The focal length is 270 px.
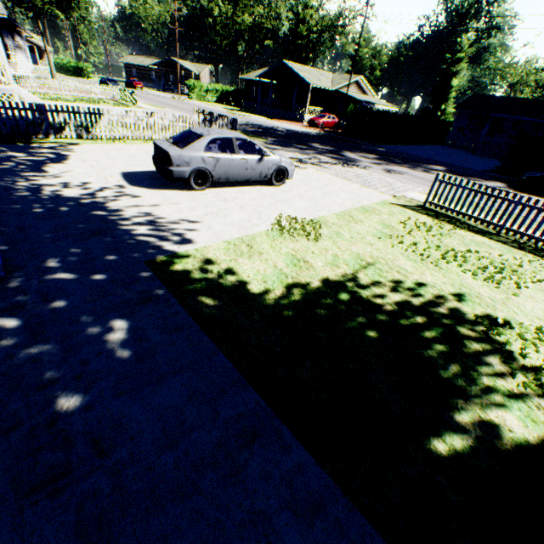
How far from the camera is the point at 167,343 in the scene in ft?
11.5

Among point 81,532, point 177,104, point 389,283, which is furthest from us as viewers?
point 177,104

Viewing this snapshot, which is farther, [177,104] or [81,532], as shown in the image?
[177,104]

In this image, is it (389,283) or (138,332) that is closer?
(138,332)

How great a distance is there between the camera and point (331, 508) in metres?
2.29

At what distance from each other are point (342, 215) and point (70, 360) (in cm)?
753

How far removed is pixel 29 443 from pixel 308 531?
250 centimetres

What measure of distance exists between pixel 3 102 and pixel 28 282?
1085 centimetres

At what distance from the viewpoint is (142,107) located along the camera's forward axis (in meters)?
26.3

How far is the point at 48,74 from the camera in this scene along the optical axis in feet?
180

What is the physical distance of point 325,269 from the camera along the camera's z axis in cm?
556

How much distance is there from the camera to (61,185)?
7410mm

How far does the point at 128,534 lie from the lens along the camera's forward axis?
2008 mm

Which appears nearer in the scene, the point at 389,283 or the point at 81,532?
the point at 81,532

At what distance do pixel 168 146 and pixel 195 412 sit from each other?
24.7ft

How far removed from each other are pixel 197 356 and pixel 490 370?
4.06 m

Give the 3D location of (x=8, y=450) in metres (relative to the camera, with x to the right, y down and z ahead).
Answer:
(-2.26, 1.53, 2.33)

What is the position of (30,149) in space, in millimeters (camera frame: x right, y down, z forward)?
(-8793, -4466, 9891)

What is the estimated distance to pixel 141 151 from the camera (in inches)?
466

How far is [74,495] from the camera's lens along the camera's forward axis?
2.14 m

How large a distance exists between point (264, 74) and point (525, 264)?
144ft

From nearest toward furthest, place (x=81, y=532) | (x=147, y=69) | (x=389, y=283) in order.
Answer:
(x=81, y=532) < (x=389, y=283) < (x=147, y=69)

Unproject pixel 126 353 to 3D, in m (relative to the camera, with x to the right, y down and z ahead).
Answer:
(-1.76, 0.98, 3.29)
